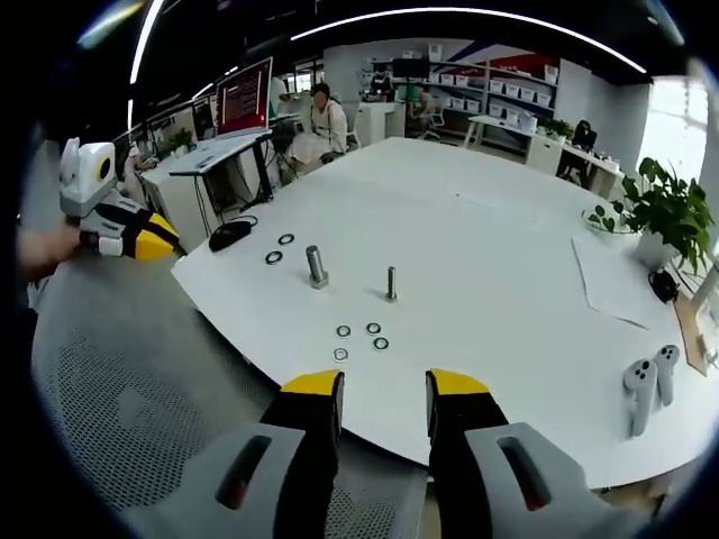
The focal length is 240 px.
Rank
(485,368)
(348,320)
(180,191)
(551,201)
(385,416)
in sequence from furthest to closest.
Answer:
(180,191) > (551,201) > (348,320) > (485,368) > (385,416)

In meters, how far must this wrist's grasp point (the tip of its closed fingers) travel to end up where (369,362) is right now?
0.16

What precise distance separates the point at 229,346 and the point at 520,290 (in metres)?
0.47

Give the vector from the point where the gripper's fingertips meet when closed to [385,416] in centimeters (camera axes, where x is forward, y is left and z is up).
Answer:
(9.5, 0.1, -10.5)

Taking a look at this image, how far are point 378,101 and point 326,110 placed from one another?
2798 mm

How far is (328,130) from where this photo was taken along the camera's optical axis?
1992 millimetres

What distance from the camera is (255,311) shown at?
0.33m

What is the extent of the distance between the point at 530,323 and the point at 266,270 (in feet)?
1.47

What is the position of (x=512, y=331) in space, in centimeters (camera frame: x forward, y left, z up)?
(29.0, -19.4, -9.1)

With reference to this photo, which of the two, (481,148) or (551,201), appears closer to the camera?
(551,201)

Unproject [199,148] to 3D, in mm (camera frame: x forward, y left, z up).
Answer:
(668, 713, 482)

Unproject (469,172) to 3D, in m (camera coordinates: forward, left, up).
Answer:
(0.732, -0.321, 0.332)

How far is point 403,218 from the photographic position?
0.51 m

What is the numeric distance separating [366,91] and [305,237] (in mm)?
5072

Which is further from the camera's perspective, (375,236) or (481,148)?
(481,148)

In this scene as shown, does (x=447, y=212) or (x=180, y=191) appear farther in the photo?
(x=180, y=191)

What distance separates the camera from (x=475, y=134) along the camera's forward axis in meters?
4.11

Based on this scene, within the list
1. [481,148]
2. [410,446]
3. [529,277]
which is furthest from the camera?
[481,148]

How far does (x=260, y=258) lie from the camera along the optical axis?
42.0 cm

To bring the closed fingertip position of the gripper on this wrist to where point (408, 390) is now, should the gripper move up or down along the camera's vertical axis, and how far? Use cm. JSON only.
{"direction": "down", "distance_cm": 8.4}

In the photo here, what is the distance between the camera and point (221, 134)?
64.1 centimetres

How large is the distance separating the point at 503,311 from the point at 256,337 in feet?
1.19

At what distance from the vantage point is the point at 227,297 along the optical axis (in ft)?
1.15

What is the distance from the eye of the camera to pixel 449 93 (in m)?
3.94

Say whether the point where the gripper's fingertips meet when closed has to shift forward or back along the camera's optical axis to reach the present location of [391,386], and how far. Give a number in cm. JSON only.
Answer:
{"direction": "forward", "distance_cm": 12.1}

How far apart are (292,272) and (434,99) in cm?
483.6

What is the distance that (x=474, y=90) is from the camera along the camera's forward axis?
3.61 m
